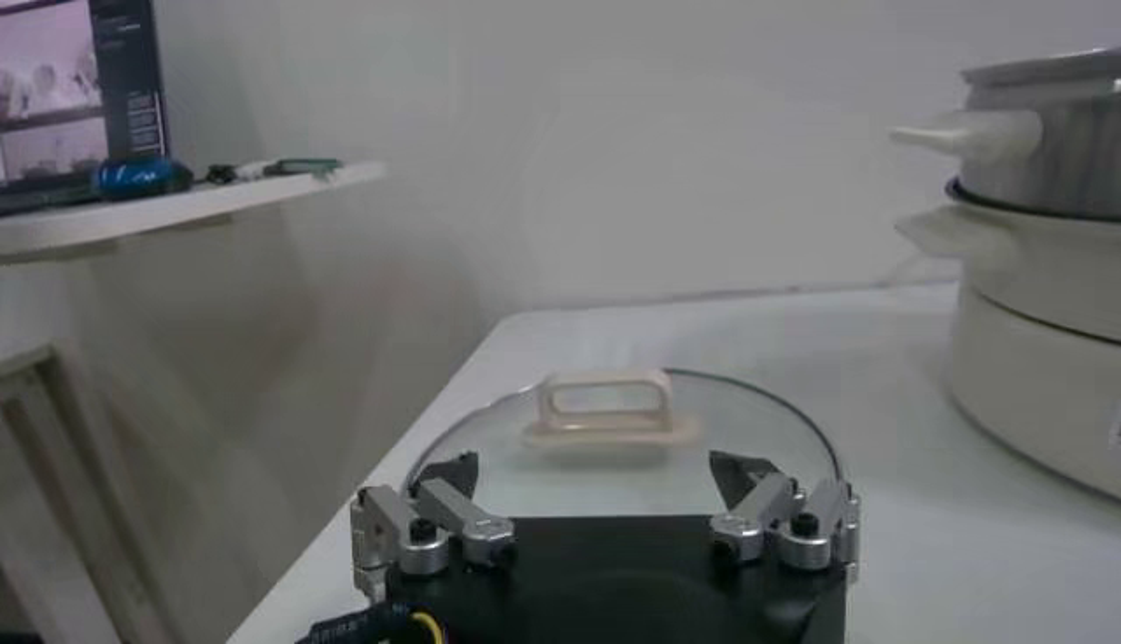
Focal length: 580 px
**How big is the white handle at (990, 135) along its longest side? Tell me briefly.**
The maximum extent of the white handle at (990, 135) is roughly 0.078 meters.

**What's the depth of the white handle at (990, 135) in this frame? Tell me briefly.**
The distance between the lens and the white handle at (990, 135) is 0.291 meters.

